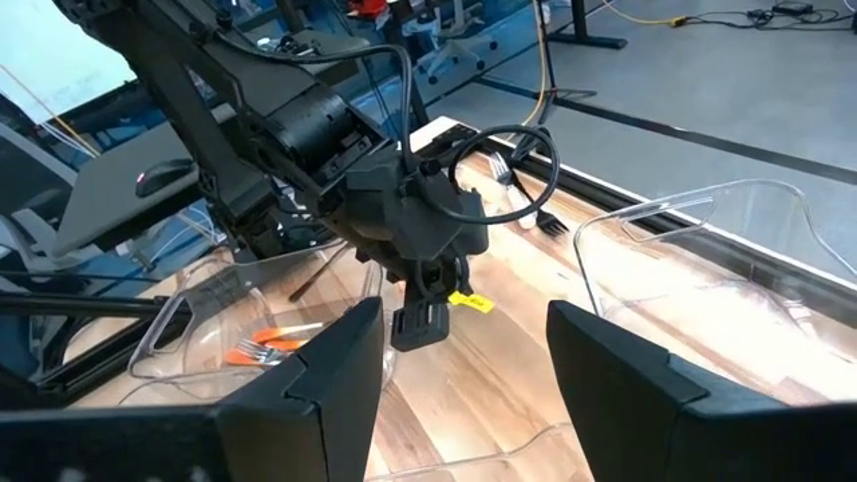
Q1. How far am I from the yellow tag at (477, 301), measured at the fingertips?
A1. 36.6 cm

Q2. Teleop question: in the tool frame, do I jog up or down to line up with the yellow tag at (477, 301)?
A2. down

